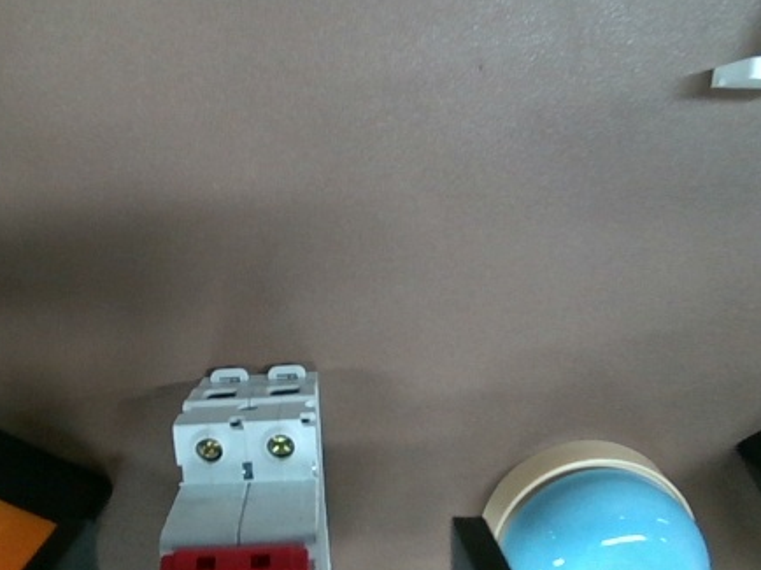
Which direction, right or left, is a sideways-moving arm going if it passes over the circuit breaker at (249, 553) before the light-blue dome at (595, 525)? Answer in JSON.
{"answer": "right"}
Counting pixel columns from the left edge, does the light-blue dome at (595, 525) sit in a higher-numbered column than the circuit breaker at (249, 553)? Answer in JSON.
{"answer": "yes"}
